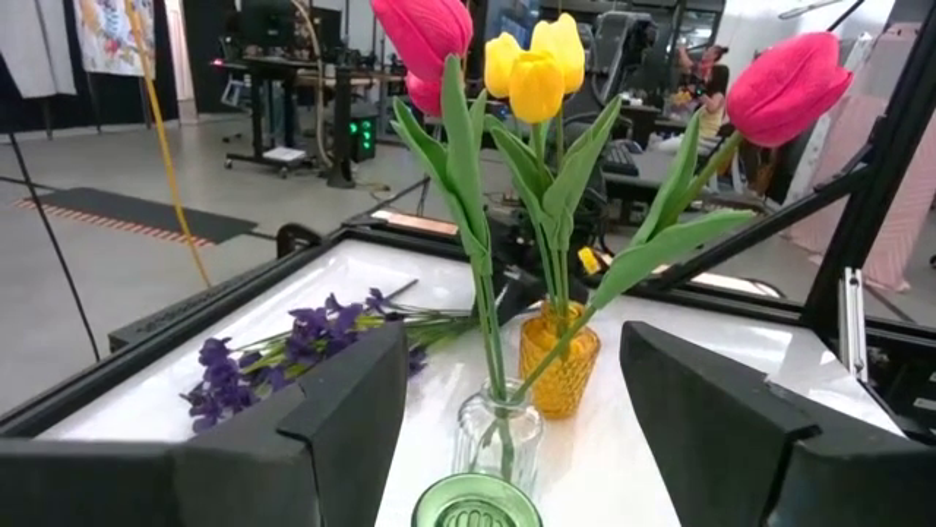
Sliding the pink tulip at (787, 88) toward the green vase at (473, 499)? Push it right or left, as the camera sees it? -> left
If objects were handed over in order from the top of the image to the bottom, which of the pink-red tulip at (424, 90) or the green vase would be handed over first? -> the pink-red tulip
If a robot mixed up left and right and fetched what it thought was the right one of the green vase and the pink tulip at (787, 88) in this image, which would it bring, the green vase or the pink tulip at (787, 88)? -> the green vase
